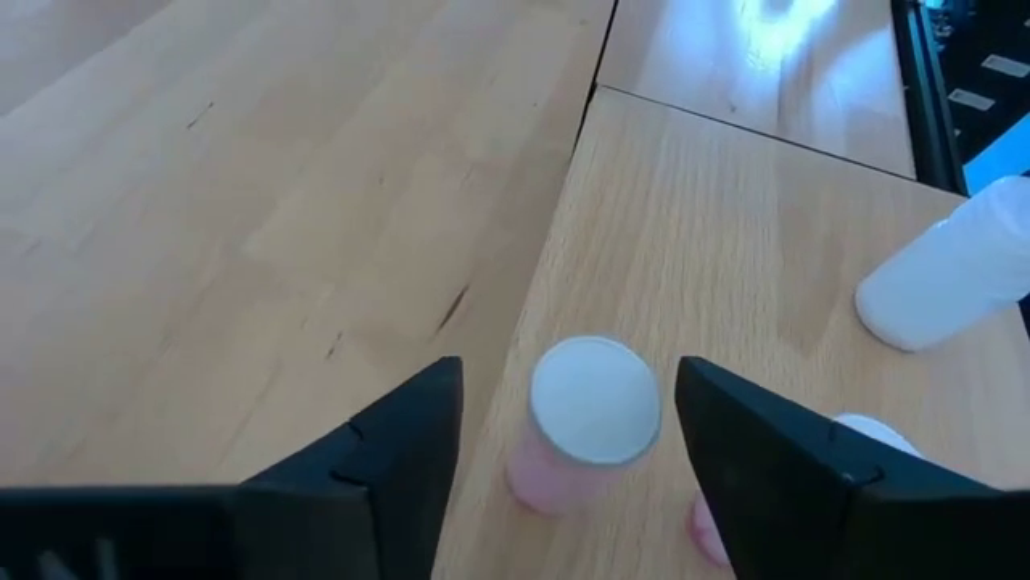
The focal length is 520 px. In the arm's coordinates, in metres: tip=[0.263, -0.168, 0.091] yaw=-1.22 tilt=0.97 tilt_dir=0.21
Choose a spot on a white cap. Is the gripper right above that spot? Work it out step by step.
White cap: at (596, 400)
Going straight down, the gripper lands at: (567, 385)
Error right in the image ≈ 0.003 m
Error up in the image ≈ -0.005 m
Image right, in the arm's axes = (cos(yaw), sin(yaw)) = (cos(-1.22), sin(-1.22)) = (0.344, -0.939)
Image up, in the arm's axes = (-sin(yaw), cos(yaw)) = (0.939, 0.344)
Move = error right · image right + error up · image up = 0.003 · (0.344, -0.939) + (-0.005) · (0.939, 0.344) = (-0.004, -0.005) m
Goal = tip + move = (0.263, -0.168) + (-0.004, -0.005) = (0.259, -0.173) m
Distance to move = √((-0.004)² + (-0.005)²) = 0.006 m
Lined up (within 0.02 m)? 0.006 < 0.02, so yes
